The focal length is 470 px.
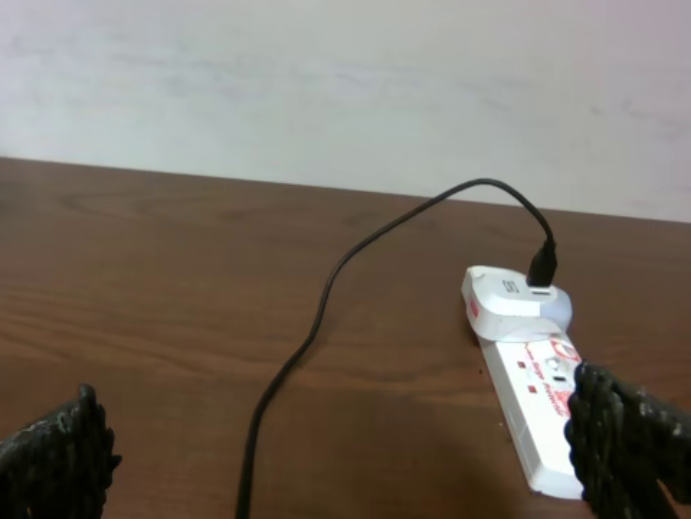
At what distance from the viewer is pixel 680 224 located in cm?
62.7

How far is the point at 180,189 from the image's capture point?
1.884 feet

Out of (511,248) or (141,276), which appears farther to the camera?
(511,248)

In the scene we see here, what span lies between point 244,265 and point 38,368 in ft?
0.614

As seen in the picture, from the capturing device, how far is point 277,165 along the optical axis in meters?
0.605

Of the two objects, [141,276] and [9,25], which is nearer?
[141,276]

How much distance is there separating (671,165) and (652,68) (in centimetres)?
12.7

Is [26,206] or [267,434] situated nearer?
[267,434]

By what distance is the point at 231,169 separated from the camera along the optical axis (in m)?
0.610

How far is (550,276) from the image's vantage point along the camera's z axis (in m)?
0.344

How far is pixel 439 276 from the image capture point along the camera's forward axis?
1.507 ft

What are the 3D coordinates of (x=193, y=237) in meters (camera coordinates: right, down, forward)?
(-0.158, -0.023, 0.480)

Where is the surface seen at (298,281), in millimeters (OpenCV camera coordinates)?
(-43, 20, 428)

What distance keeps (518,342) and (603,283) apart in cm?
20.0

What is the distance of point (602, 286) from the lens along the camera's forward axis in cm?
47.4

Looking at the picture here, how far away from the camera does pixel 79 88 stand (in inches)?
22.12

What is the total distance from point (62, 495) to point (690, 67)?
2.257 ft

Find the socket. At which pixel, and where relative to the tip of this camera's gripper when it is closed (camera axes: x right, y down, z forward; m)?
(534, 392), offset (0.123, 0.050, 0.204)
